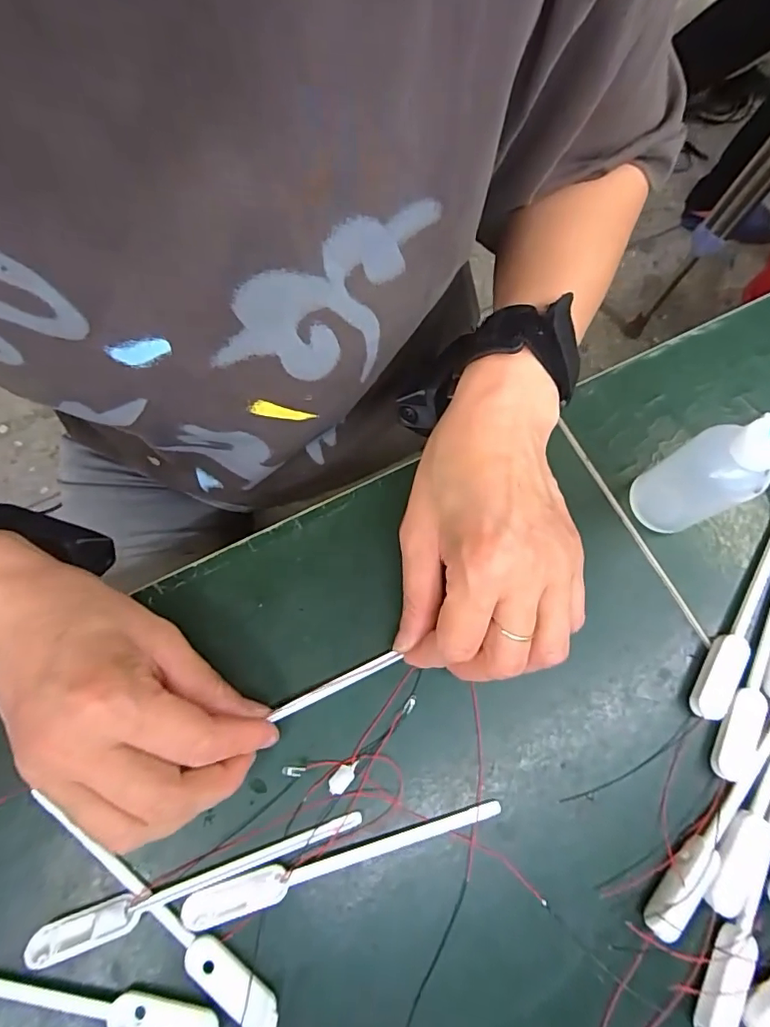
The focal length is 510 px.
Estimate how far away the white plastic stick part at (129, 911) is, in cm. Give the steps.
Edges: (23, 956), (359, 813)
Real size: about 16.2 cm
Apparent size = sqrt((359 - 23)^2 + (956 - 813)^2) = 365 px
Depth = focal length * real size / apparent size = 510 * 16.2 / 365 = 22.6 cm
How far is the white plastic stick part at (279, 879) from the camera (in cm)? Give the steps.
Edges: (181, 919), (498, 800)
Real size: about 15.5 cm
Apparent size = sqrt((498 - 181)^2 + (919 - 800)^2) = 339 px
Depth = focal length * real size / apparent size = 510 * 15.5 / 339 = 23.3 cm
